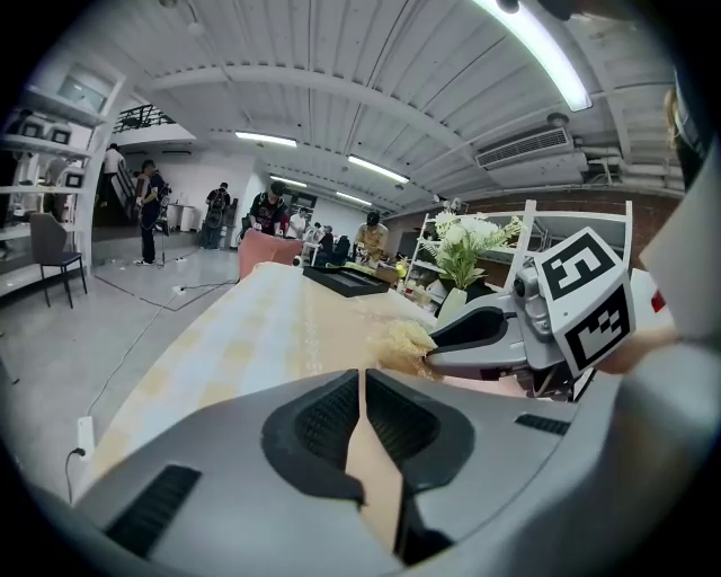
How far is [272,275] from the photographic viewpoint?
1.606 feet

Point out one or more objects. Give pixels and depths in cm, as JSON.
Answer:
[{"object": "sponge", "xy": [403, 336], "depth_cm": 16.5}]

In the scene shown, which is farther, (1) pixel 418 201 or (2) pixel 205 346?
(1) pixel 418 201

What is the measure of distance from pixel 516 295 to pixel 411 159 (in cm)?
357.6

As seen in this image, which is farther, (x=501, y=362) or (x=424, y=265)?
(x=424, y=265)

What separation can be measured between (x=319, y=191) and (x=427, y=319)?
18.003 ft

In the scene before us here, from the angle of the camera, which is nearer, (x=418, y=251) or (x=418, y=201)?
(x=418, y=251)

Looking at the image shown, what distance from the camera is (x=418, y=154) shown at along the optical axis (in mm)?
2491

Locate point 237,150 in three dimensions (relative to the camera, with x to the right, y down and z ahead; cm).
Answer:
(-332.3, -367.7, 327.4)

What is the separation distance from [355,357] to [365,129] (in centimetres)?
330.3

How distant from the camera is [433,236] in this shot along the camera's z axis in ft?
9.544

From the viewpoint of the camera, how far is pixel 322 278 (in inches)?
21.56

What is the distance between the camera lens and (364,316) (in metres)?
0.398

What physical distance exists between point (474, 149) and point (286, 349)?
3.115 meters

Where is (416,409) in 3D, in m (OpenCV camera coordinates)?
(0.024, 0.053, 0.061)

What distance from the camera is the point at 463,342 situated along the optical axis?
17.9 centimetres

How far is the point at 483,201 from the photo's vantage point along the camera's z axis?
97.79 inches

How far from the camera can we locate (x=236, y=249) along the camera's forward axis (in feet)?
13.430
